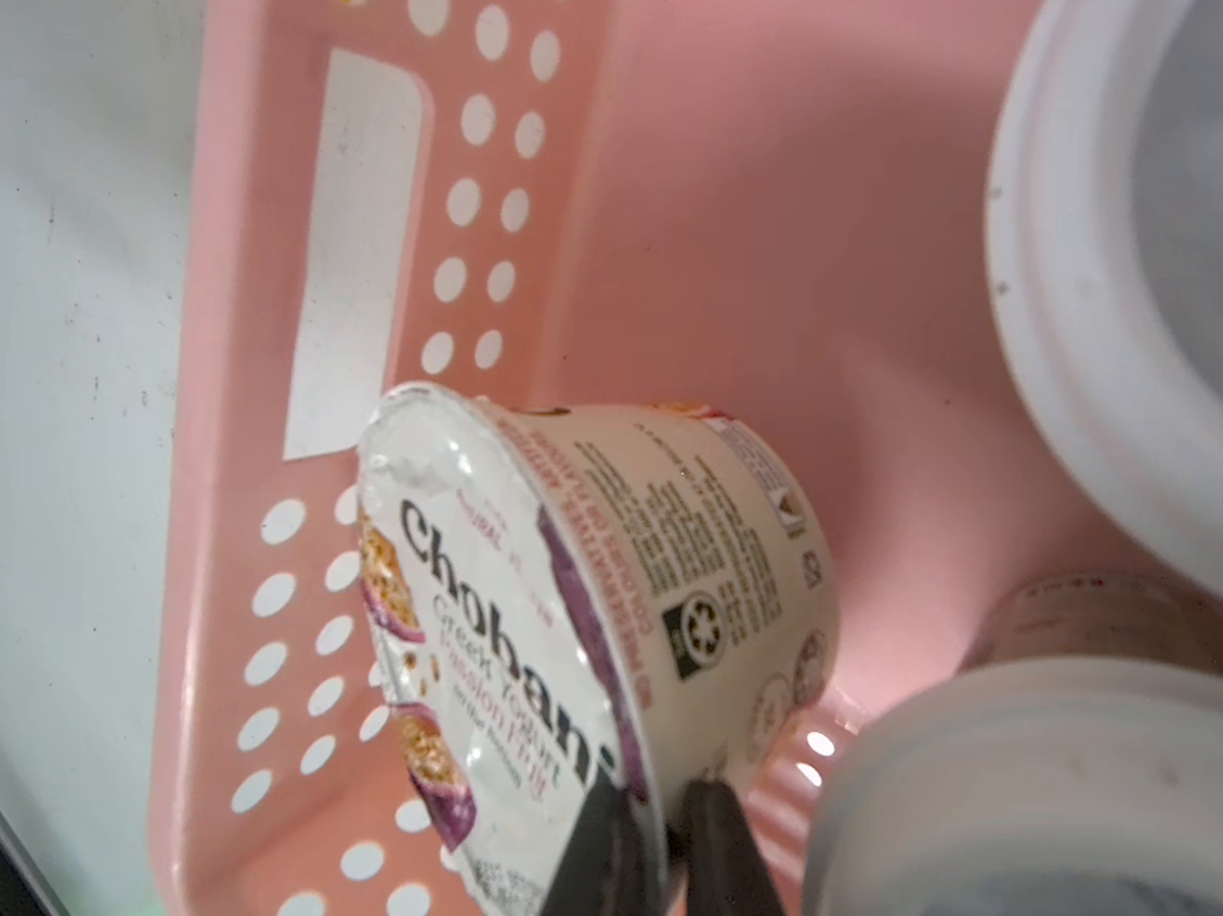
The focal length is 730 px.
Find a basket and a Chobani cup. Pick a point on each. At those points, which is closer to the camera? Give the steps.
Basket: at (643, 233), depth ≈ 16.6 cm
Chobani cup: at (600, 593), depth ≈ 8.6 cm
Compare the depths: 8.6 < 16.6
Closer: Chobani cup
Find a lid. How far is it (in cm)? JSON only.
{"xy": [1120, 860], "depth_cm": 6.7}
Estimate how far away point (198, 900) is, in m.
0.15
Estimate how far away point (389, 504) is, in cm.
12.1
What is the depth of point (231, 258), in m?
0.12
